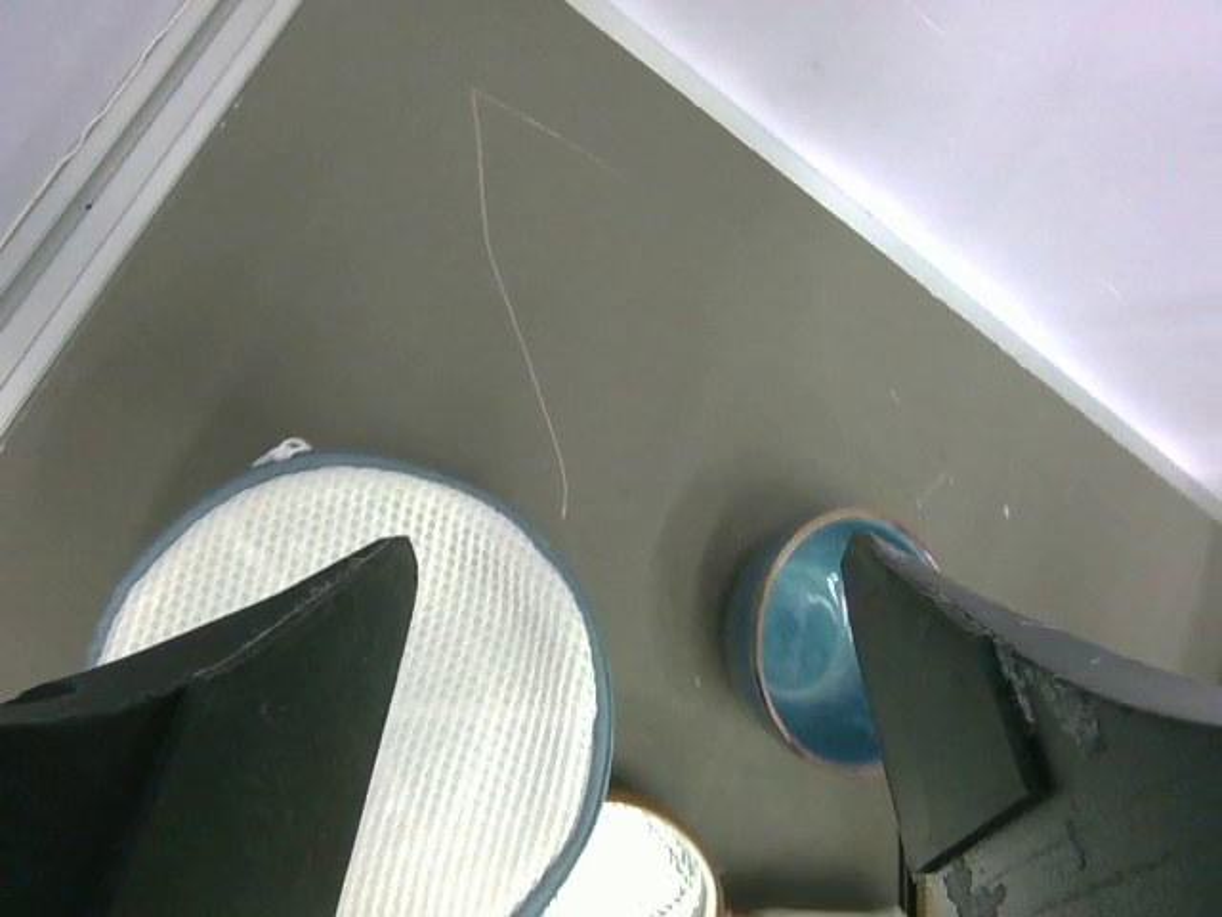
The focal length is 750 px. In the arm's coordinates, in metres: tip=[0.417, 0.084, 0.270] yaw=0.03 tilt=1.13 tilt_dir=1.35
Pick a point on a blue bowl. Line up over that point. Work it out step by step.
Blue bowl: at (791, 658)
Spot straight below the gripper: (497, 574)
Offset right in the image ≈ 0.230 m
Offset up in the image ≈ -0.039 m
Image right, in the arm's axes = (cos(yaw), sin(yaw)) = (cos(0.03), sin(0.03)) = (1.000, 0.030)
Image up, in the arm's axes = (-sin(yaw), cos(yaw)) = (-0.030, 1.000)
Move = offset right × image right + offset up × image up = 0.230 × (1.000, 0.030) + (-0.039) × (-0.030, 1.000) = (0.231, -0.032) m
Target = tip + move = (0.417, 0.084) + (0.231, -0.032) = (0.648, 0.052) m
Distance to move = √(0.231² + (-0.032)²) = 0.233 m
Already lined up (within 0.02 m)? 0.233 ≥ 0.02, so no
